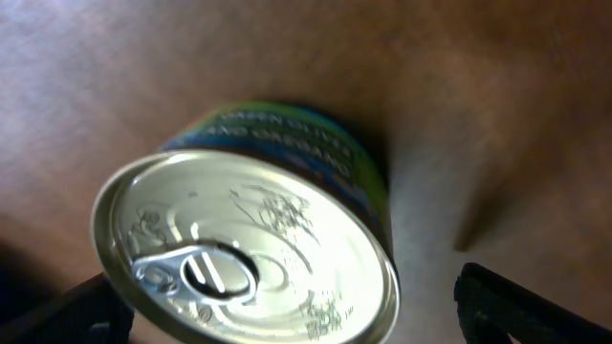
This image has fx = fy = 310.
can see the small tin can: Yes
